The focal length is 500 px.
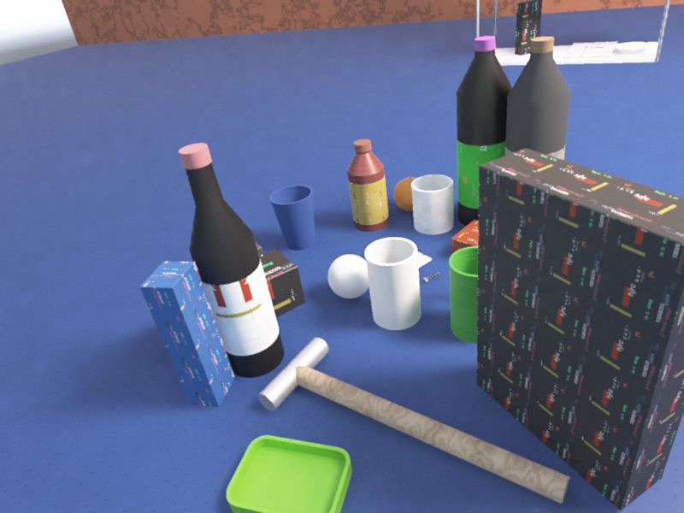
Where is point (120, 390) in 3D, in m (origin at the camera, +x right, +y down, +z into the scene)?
(-0.296, 0.179, 0.664)

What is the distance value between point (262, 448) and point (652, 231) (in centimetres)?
43.4

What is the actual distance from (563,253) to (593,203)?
5.0 cm

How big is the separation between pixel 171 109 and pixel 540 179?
1.887m

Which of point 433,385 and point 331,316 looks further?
point 331,316

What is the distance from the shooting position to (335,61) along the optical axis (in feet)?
7.808

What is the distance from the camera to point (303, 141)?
1.433 m

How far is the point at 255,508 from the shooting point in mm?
477

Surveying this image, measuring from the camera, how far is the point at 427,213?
0.875 metres

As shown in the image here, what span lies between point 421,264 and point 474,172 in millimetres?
182

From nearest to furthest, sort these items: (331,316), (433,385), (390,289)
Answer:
(433,385), (390,289), (331,316)

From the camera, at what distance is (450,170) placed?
3.681ft

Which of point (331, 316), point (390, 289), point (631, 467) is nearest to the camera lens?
point (631, 467)

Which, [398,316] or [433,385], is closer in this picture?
[433,385]

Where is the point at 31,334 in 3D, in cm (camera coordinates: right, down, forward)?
(-50.2, 12.6, 80.1)

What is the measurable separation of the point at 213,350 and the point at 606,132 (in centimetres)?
106.6

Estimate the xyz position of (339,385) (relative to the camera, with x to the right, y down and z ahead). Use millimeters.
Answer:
(-3, 151, 584)

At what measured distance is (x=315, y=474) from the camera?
515mm

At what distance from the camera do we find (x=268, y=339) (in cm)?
63.3

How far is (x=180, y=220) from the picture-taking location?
1093 millimetres

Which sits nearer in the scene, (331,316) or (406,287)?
(406,287)

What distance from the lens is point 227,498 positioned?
490 mm

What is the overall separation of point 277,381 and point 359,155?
0.444 m
